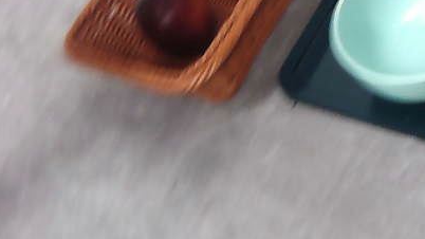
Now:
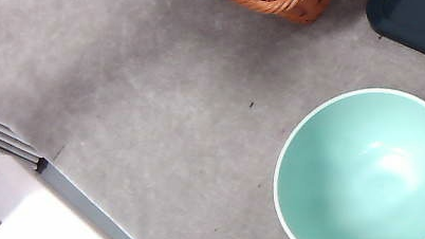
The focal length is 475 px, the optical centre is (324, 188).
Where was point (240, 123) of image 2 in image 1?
[164, 204]
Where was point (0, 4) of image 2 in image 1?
out of view
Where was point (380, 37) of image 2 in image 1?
[294, 104]
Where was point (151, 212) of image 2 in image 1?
out of view
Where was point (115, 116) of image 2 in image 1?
[40, 214]
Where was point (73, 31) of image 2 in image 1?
[1, 135]
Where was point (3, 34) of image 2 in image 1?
out of view
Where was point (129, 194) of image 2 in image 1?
out of view
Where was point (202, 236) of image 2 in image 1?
out of view
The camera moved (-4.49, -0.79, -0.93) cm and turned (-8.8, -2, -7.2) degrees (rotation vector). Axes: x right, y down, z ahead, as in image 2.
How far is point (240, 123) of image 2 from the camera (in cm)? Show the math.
Same point in image 1: (164, 204)
Lens distortion: small
Corrected for the turn = (164, 204) rotated by (8.8, 2, 7.2) degrees = (185, 112)
Disparity in x = 185 − 240 = -55 px
Pixels from centre = 185 − 324 = -139 px
Depth = (focal length × move right − pixels from centre × move ahead) ÷ disparity = (475 × (-4.49) − (-139) × (-0.93)) ÷ (-55) = (-2132.75 − 129.27) ÷ (-55) = -2262.02 ÷ (-55) = 41.1 cm
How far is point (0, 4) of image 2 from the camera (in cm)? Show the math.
Same point in image 1: out of view, so can't triangulate
Depth by eye ≈ 60.1 cm
